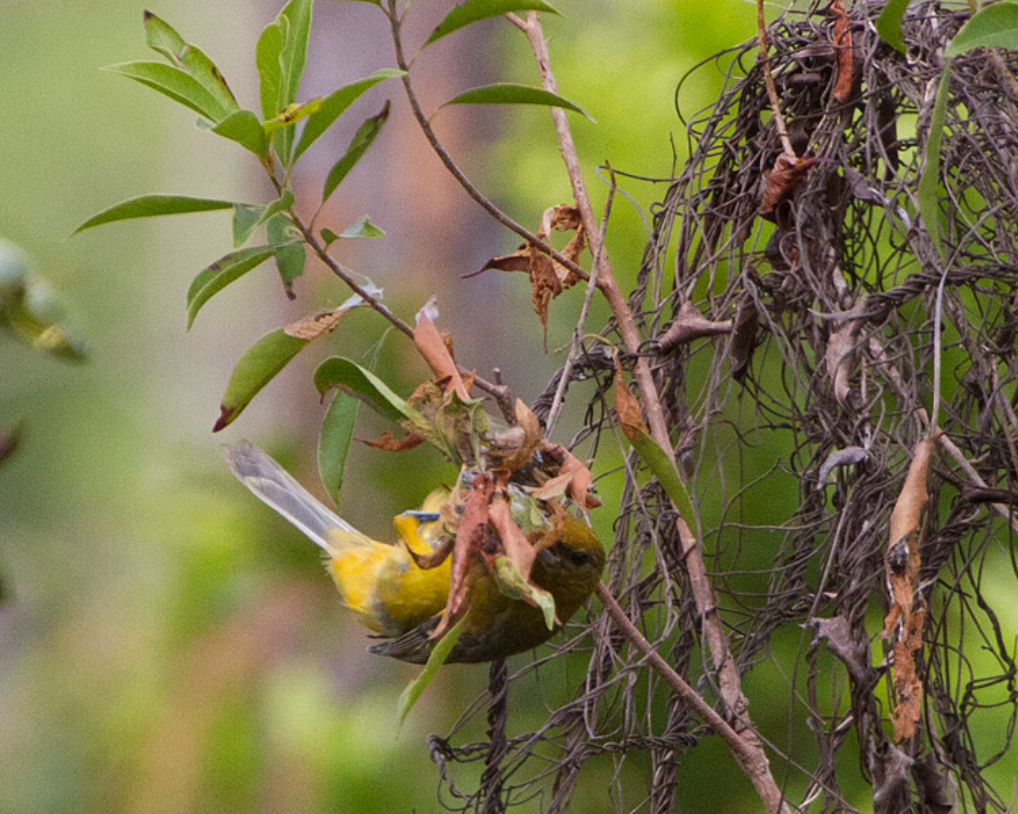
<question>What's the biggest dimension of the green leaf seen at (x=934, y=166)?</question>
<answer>About 4.5 centimeters.</answer>
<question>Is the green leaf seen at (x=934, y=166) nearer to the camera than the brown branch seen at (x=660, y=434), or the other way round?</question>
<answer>The green leaf sits closer.</answer>
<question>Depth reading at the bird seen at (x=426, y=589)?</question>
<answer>That's 49.2 centimeters.</answer>
